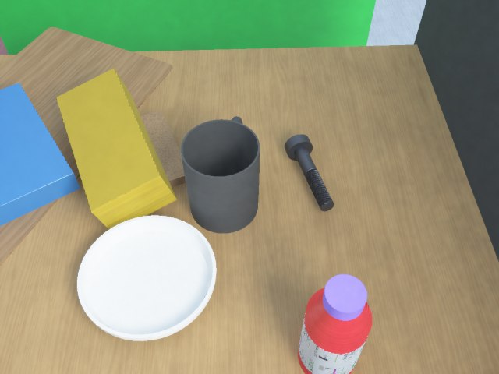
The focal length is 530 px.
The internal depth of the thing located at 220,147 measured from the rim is 91 millimetres.
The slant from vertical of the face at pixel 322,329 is 27°.
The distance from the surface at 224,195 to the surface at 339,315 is 176 millimetres.
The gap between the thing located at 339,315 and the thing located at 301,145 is 126 millimetres.
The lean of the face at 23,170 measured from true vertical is 90°.
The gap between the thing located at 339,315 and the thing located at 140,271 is 90 millimetres.
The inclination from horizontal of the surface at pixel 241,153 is 90°.
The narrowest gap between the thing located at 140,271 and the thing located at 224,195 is 14 millimetres.
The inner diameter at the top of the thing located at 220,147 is 72 millimetres.
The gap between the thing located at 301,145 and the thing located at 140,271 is 123 millimetres.
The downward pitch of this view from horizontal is 52°.
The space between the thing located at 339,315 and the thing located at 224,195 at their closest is 130 millimetres.
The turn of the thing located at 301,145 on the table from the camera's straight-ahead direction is 17°.
